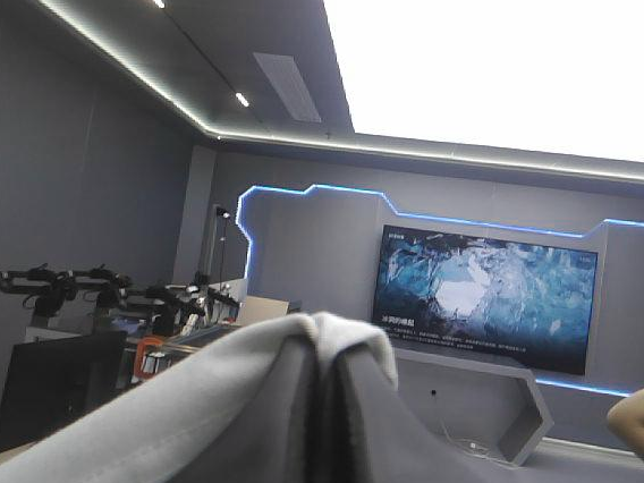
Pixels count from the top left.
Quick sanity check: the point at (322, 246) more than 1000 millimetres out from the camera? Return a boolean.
True
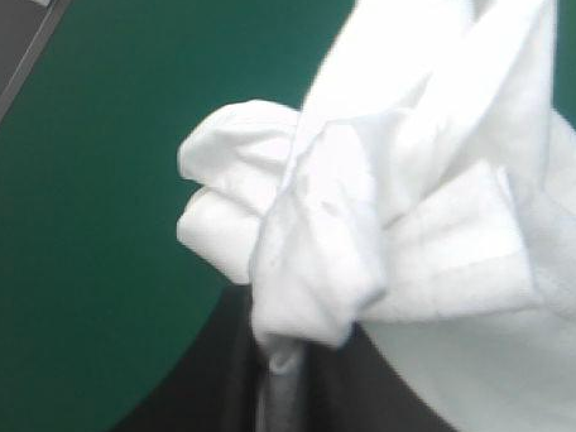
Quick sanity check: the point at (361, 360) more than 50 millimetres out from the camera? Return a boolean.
True
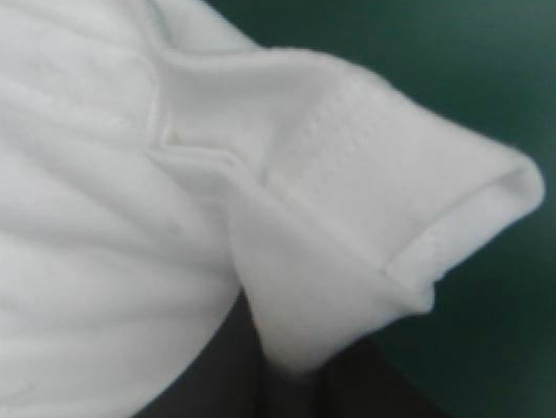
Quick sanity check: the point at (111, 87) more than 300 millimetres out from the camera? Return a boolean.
False
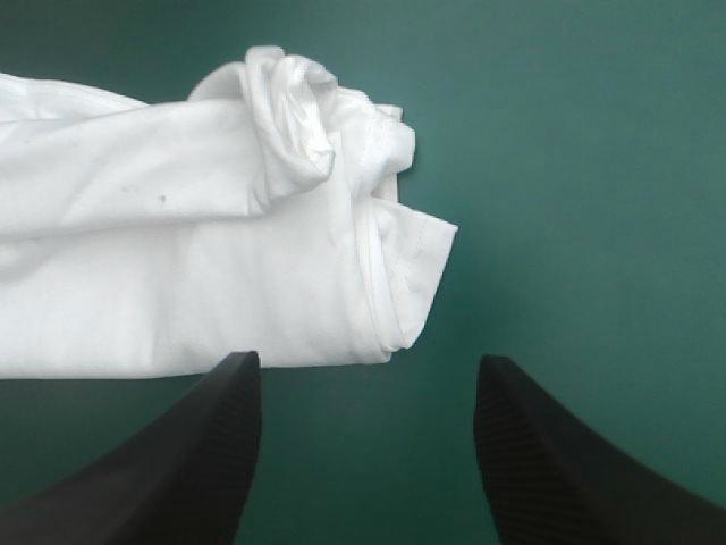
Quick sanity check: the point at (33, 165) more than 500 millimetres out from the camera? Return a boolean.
False
